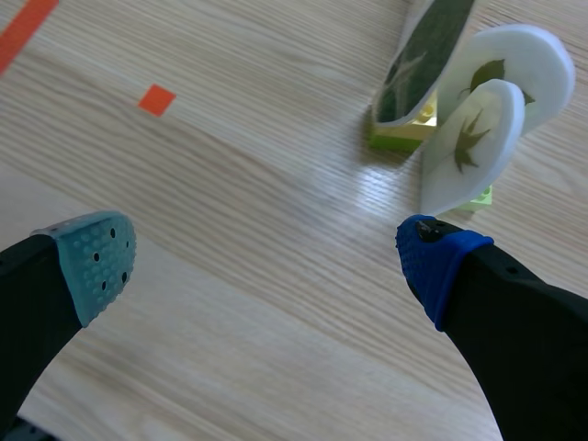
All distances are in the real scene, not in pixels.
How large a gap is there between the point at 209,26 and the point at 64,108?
119 mm

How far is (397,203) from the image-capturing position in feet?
0.81

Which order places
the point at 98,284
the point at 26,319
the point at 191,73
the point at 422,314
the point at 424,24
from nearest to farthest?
the point at 26,319 < the point at 98,284 < the point at 424,24 < the point at 422,314 < the point at 191,73

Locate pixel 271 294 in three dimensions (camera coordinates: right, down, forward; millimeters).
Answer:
(-18, 48, 229)

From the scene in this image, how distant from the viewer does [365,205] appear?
244mm

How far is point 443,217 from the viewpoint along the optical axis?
245mm

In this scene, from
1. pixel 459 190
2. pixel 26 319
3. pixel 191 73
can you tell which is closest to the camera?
pixel 26 319

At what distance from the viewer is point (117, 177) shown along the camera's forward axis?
9.41 inches

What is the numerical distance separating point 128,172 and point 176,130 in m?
0.04

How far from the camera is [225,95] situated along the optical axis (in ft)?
0.84

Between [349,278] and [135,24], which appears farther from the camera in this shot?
[135,24]

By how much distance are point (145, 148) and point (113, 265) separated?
0.526ft

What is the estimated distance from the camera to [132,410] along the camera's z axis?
211 mm

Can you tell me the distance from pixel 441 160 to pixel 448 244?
0.14m

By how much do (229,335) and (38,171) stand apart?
0.17m

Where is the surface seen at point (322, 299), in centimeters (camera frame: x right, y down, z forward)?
(1.5, 5.1, 23.0)

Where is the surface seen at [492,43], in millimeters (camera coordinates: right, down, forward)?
(100, -91, 183)

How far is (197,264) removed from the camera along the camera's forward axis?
9.07 inches

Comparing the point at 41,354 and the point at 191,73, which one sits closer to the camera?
the point at 41,354

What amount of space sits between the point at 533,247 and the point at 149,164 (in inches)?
10.54

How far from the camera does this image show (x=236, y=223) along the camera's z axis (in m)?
0.24

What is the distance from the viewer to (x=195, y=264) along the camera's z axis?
9.06 inches

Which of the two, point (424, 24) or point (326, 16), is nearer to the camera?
point (424, 24)
